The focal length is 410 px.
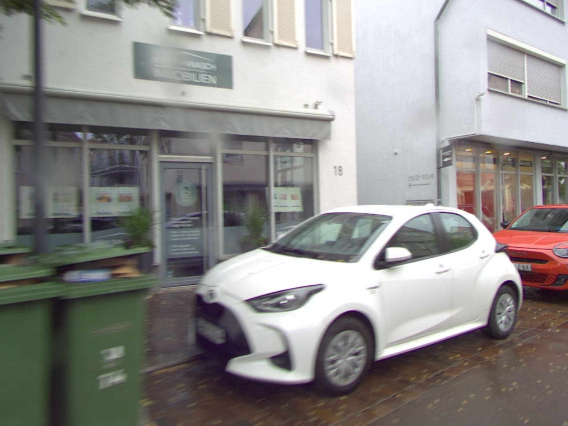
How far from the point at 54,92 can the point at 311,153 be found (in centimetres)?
481

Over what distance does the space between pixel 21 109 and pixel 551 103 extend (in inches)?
549

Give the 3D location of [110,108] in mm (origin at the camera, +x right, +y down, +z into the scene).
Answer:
(-2769, -1605, 6423)

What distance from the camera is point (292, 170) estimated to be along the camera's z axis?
11122 mm

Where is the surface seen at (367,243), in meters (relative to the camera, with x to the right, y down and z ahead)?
(0.76, 0.26, 3.85)

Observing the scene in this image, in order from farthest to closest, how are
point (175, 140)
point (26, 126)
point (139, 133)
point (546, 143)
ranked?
point (546, 143), point (175, 140), point (139, 133), point (26, 126)

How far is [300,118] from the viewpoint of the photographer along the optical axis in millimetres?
8107

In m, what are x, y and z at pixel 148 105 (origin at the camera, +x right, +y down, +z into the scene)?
(-2.27, -1.72, 6.72)

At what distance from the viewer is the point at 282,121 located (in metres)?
7.90

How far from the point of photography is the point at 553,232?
23.5 feet

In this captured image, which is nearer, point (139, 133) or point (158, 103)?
point (158, 103)

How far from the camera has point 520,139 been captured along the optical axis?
40.4 feet

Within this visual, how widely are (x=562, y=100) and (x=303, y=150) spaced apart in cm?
1025

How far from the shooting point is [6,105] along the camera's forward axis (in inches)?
226

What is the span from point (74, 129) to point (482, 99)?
9.58m

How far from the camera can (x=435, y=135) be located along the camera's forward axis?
39.1 feet

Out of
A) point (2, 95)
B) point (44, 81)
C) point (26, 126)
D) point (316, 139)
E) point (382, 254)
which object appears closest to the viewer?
point (44, 81)

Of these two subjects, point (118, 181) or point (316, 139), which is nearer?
point (118, 181)

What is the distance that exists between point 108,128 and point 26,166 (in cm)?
783

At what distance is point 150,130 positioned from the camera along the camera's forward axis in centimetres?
700

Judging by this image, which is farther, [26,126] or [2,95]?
[26,126]

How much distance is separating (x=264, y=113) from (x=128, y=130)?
2494 mm

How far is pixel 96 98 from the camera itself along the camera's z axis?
20.7 feet
